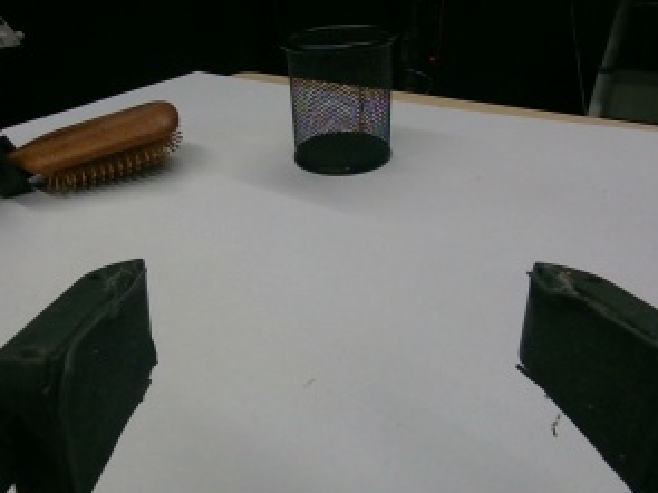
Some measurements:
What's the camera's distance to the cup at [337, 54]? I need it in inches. I'd say 13.2 inches.
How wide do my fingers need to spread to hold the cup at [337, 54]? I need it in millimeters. My estimate is 75 millimeters.
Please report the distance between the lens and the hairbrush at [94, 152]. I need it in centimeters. I'd estimate 38.4 centimeters.
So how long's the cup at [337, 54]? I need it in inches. Probably 4.9 inches.
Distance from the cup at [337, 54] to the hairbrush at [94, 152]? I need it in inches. Best guess: 8.0 inches.
